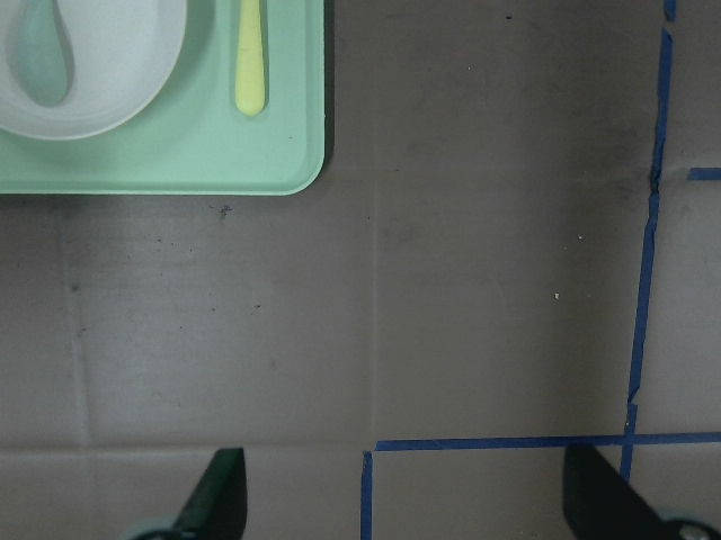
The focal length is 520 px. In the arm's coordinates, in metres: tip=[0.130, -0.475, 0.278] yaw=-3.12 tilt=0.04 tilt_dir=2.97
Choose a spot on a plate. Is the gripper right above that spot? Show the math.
Plate: pixel (114, 68)
Going straight down, the gripper lands at: (365, 299)
Offset right in the image ~ -0.186 m
Offset up in the image ~ 0.187 m
Image right, in the arm's axes = (cos(yaw), sin(yaw)) = (cos(-3.12), sin(-3.12)) = (-1.000, -0.022)
Image up, in the arm's axes = (-sin(yaw), cos(yaw)) = (0.022, -1.000)
Move = offset right * image right + offset up * image up = -0.186 * (-1.000, -0.022) + 0.187 * (0.022, -1.000) = (0.190, -0.183) m
New position = tip + move = (0.130, -0.475) + (0.190, -0.183) = (0.320, -0.658) m
Length of the move = sqrt(0.190**2 + (-0.183)**2) = 0.264 m
Lined up (within 0.02 m)? 0.264 >= 0.02, so no
